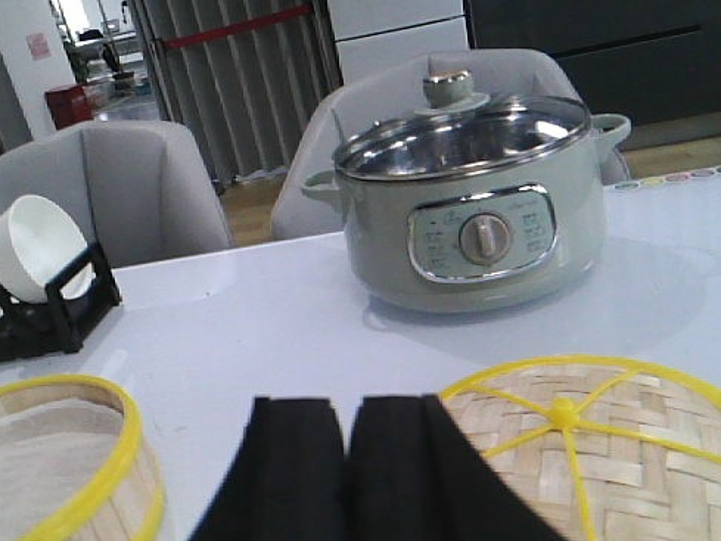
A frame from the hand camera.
The distance between the camera and the surface at [563, 123] comes out to 63.3 centimeters.
The distance from the camera to the surface at [254, 423] is 10.4 centimeters.
The surface at [77, 302] appears at a camera distance of 76.9 centimeters.
Looking through the camera, the surface at [34, 142] is about 109.3 centimeters away.
